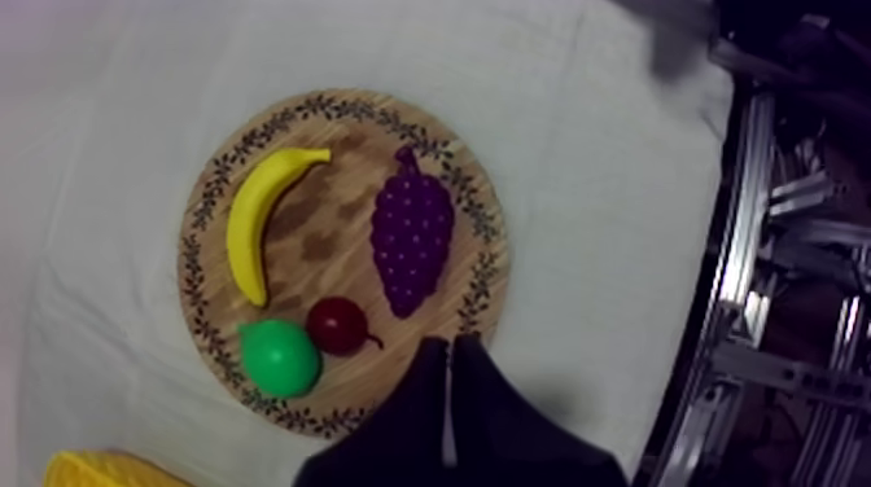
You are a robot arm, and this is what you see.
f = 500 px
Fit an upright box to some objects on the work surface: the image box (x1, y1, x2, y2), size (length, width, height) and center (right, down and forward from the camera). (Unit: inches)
- yellow object: [227, 149, 331, 306]; [6.0, 2.3, 1.5]; [-6.1, -0.9, 17.7] in

